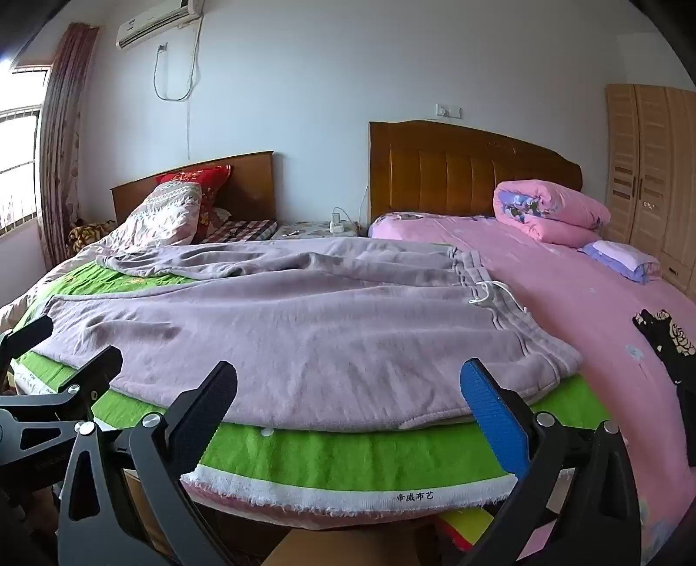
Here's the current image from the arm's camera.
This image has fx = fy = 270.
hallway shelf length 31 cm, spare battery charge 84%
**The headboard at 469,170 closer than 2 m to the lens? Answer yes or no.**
yes

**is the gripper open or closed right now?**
It's open, with the jaws wide apart.

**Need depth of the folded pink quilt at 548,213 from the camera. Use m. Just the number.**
1.10

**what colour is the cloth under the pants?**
It's green with a white edge.

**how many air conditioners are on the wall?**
just one

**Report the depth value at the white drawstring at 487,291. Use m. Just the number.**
0.34

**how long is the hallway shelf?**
The hallway shelf is 31 cm long.

